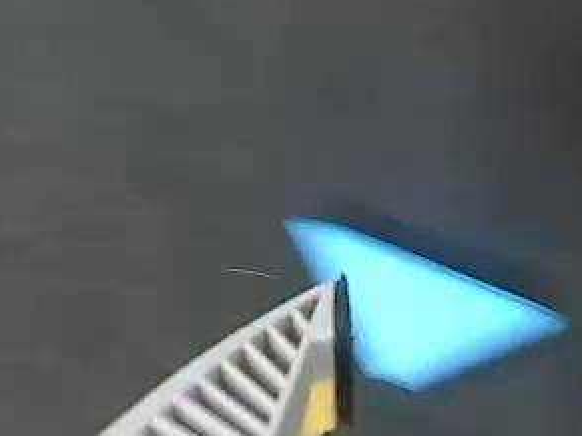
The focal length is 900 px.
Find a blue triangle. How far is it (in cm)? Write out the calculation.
Pixel: (413, 313)
Opposite edges: (382, 381), (431, 259)
Size in pixels = sqrt((431 - 382)^2 + (381 - 259)^2) = 131 px
Physical size: about 2.4 cm
Depth = focal length * physical size / size in pixels = 900 * 2.4 / 131 = 16.5 cm
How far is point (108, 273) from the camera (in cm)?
18.6
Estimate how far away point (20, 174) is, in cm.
18.8
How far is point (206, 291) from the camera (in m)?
0.182
